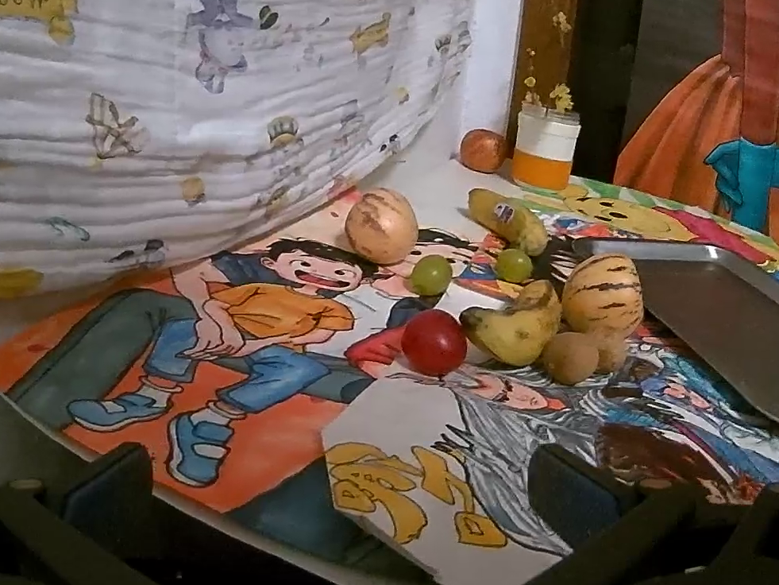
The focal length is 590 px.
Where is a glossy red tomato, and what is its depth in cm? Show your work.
Pixel: (433, 341)
Opposite edges: (418, 312), (448, 372)
Apparent size = sqrt((448 - 418)^2 + (372 - 312)^2) = 67 px
Real size ≈ 3.2 cm
Depth = focal length * real size / apparent size = 590 * 3.2 / 67 = 28.2 cm
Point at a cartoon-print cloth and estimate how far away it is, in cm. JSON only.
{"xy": [27, 25], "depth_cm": 18.4}
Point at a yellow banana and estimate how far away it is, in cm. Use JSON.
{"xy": [495, 211], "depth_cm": 51.2}
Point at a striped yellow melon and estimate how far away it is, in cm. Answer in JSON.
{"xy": [601, 294], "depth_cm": 31.1}
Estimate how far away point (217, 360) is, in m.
0.27
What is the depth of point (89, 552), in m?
0.07
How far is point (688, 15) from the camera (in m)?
0.78
